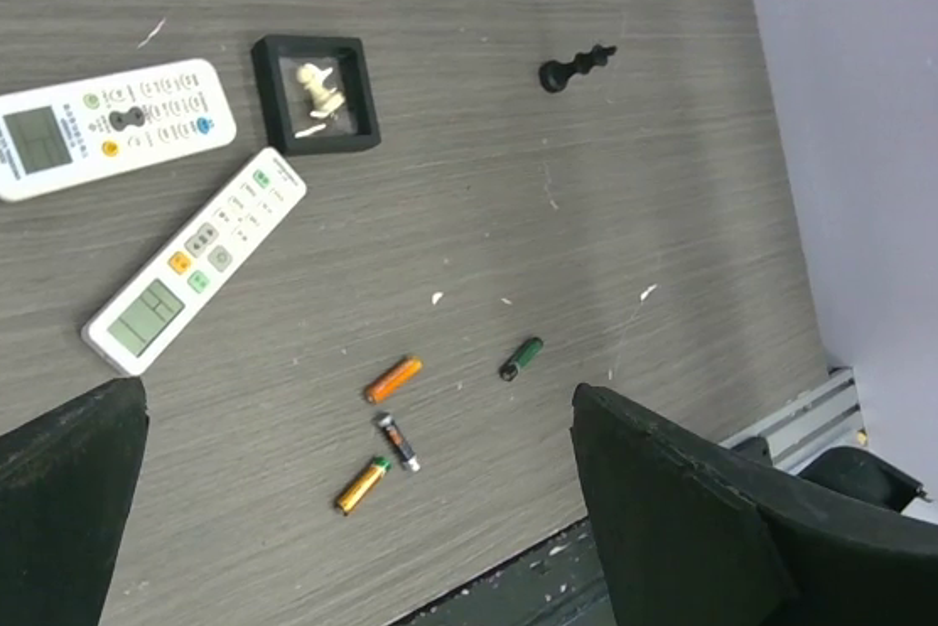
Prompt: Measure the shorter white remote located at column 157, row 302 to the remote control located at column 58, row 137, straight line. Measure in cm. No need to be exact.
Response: I'd say 9 cm.

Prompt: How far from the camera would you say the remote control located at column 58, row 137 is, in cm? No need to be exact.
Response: 35 cm, roughly.

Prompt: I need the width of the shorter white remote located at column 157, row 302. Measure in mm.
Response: roughly 36 mm

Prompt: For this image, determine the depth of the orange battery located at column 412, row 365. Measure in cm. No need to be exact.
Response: About 47 cm from the camera.

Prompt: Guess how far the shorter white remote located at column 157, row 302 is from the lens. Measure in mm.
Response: That's 374 mm.

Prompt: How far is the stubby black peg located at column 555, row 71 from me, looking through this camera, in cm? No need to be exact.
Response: 57 cm or so.

